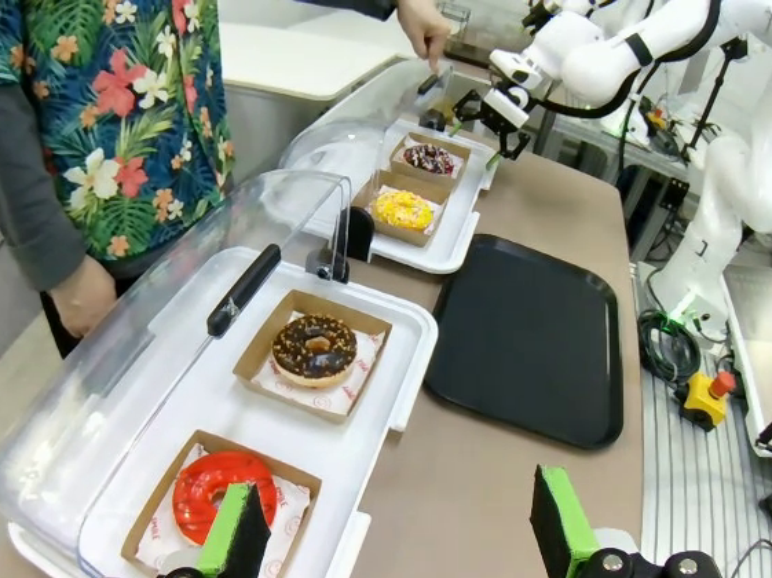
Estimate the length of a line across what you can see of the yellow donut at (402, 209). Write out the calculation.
Actual size ≈ 9.2 cm
Opposite edges: (373, 204), (433, 214)
Apparent size = √((433 - 373)² + (214 - 204)²) = 61 px
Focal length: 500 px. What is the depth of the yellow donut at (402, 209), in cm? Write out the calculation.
Distance = focal length × actual size / apparent size = 500 × 9.2 / 61 = 75.4 cm
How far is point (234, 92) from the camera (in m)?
1.164
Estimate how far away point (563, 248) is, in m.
0.799
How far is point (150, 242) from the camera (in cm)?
61.4
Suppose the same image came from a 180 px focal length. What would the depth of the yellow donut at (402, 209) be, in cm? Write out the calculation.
Distance = focal length × actual size / apparent size = 180 × 9.2 / 61 = 27.1 cm
